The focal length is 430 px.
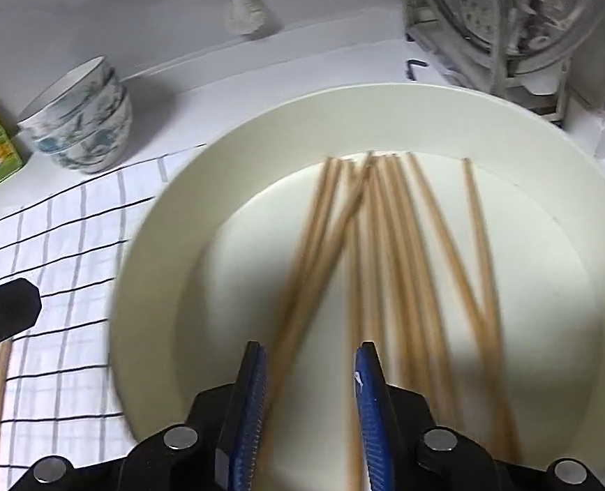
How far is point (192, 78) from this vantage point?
49.2 cm

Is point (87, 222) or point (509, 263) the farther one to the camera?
point (87, 222)

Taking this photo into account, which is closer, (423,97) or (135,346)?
(135,346)

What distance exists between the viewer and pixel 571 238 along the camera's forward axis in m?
0.241

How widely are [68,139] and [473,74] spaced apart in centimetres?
40.2

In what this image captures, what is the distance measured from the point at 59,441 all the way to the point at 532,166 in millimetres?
386

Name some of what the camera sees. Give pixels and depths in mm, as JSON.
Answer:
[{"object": "cream plate", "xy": [573, 217], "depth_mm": 235}, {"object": "chopsticks", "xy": [398, 273], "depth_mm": 255}]

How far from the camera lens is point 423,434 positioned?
7.6cm

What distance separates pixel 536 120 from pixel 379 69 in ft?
0.820

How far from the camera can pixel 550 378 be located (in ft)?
0.642

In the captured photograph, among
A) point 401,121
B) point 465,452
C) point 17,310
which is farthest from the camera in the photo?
point 401,121

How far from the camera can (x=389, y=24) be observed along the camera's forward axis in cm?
47.2

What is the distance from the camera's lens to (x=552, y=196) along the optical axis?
24.9cm

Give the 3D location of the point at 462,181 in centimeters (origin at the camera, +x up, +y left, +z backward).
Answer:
(4.6, -11.3, -28.8)

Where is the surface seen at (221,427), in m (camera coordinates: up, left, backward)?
(-0.037, 0.017, -0.081)

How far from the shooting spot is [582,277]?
0.225m

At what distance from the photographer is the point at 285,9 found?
45.1cm

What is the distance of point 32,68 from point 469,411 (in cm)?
58.7
